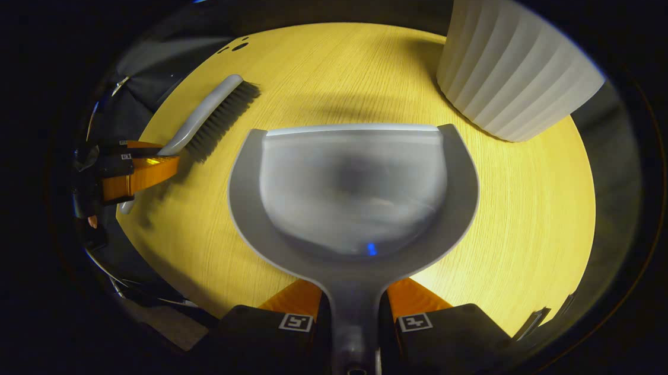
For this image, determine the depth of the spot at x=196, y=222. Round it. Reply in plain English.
Its depth is about 19 centimetres.

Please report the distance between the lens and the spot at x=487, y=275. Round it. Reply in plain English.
Its depth is about 13 centimetres.

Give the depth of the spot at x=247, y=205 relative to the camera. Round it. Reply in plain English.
Estimated at 15 centimetres.

